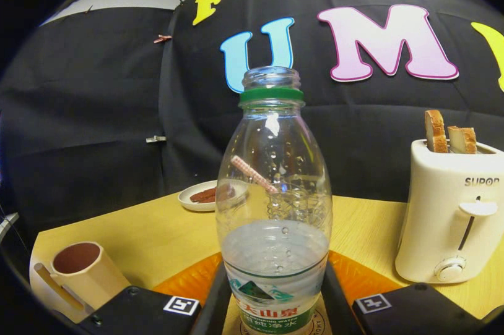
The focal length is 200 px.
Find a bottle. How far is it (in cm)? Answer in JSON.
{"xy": [273, 179], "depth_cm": 8.9}
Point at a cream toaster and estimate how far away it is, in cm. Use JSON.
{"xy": [433, 244], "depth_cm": 13.5}
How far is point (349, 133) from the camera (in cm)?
48.0
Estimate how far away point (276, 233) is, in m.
0.089
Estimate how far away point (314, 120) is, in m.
0.526
